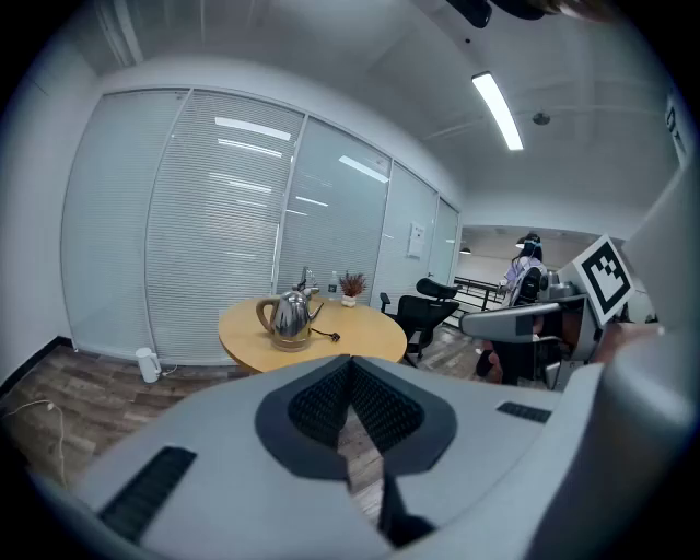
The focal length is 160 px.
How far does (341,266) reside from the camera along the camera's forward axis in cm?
161.0

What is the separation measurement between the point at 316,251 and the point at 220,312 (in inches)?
37.65

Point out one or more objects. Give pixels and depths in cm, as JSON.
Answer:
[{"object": "kettle", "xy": [290, 316], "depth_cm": 56.2}]

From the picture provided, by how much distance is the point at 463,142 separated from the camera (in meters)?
2.294

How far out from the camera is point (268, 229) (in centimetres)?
119.6

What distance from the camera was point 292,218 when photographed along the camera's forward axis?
1.274 m

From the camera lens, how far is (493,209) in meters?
2.470

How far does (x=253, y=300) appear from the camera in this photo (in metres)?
0.988

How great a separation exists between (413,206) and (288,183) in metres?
1.630

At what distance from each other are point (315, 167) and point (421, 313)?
5.025 feet

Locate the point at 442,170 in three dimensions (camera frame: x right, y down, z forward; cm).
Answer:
(157.6, -188.8, 234.2)

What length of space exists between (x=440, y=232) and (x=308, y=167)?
2.271 m

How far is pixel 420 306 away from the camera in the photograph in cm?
122.2

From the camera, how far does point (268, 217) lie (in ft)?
3.853

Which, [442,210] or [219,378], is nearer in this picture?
[219,378]

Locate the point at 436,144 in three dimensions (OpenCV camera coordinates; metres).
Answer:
(1.473, -2.312, 2.188)

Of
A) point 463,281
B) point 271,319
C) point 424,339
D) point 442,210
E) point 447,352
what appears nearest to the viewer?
point 271,319

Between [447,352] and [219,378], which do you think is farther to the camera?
[447,352]
